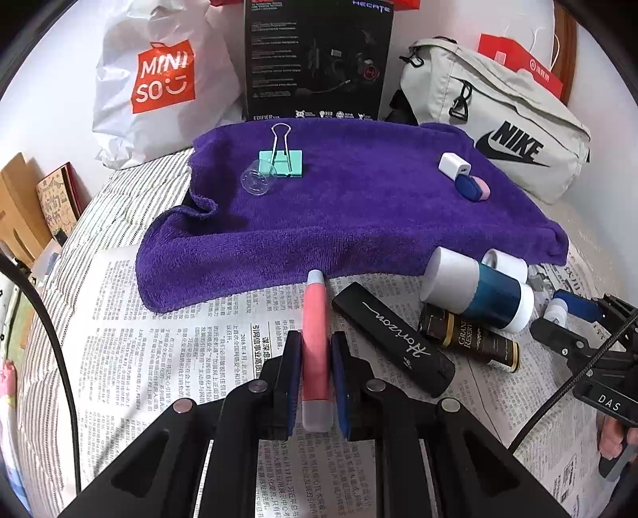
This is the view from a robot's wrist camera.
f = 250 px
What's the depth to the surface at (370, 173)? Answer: 23.1 cm
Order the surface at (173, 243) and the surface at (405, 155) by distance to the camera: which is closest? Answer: the surface at (173, 243)
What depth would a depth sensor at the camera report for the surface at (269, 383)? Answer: 8.1 cm
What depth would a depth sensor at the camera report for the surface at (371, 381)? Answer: 7.9 cm
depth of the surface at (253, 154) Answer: 23.7 cm
